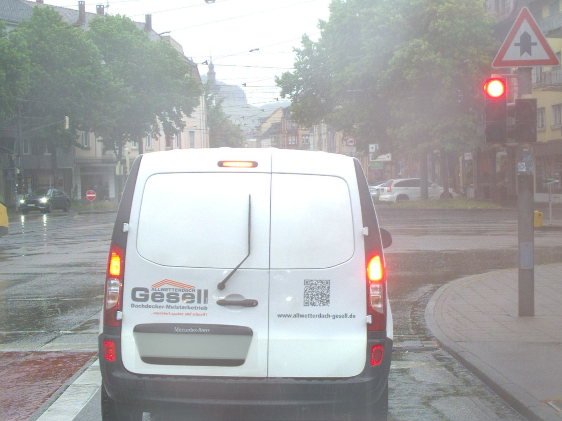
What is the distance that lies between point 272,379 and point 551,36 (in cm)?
908

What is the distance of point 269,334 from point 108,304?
944 mm

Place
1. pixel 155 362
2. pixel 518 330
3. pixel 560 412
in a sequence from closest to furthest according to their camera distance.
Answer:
1. pixel 155 362
2. pixel 560 412
3. pixel 518 330

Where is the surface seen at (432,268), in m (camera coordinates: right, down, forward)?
(0.88, 0.33, 6.98)

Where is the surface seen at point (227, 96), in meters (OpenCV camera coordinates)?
(-0.30, -0.64, 6.83)

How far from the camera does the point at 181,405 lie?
6837 millimetres

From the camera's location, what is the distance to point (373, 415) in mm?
6852

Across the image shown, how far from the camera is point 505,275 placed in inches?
809

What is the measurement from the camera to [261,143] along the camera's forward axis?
6882 mm

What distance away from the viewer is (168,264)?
689 centimetres

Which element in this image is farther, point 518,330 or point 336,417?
point 518,330

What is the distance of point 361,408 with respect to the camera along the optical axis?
6.84 meters

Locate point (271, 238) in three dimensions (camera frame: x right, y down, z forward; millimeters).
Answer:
(-53, 158, 6859)

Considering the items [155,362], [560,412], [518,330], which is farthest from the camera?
[518,330]

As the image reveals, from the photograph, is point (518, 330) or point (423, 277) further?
point (518, 330)

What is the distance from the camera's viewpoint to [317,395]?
6.76 m

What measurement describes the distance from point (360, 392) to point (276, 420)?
1.64 feet

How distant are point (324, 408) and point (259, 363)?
1.45ft

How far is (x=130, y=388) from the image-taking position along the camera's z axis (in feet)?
22.5

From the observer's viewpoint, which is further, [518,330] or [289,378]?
[518,330]

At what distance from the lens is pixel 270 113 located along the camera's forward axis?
6849mm

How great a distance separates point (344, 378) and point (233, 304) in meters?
0.76

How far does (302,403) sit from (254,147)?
147cm
